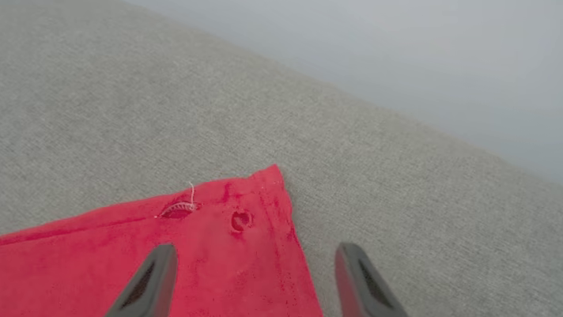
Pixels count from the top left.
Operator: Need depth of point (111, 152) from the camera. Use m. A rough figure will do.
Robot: Approximately 0.28 metres.
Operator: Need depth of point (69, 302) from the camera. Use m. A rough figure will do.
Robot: Approximately 0.22 metres.
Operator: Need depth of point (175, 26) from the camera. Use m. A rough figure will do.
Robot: Approximately 0.37 metres.
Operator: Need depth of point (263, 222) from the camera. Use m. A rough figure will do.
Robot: Approximately 0.25 metres.
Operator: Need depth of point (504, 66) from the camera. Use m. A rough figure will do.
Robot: Approximately 0.36 metres.
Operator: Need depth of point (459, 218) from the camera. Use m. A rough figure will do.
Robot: Approximately 0.26 metres.
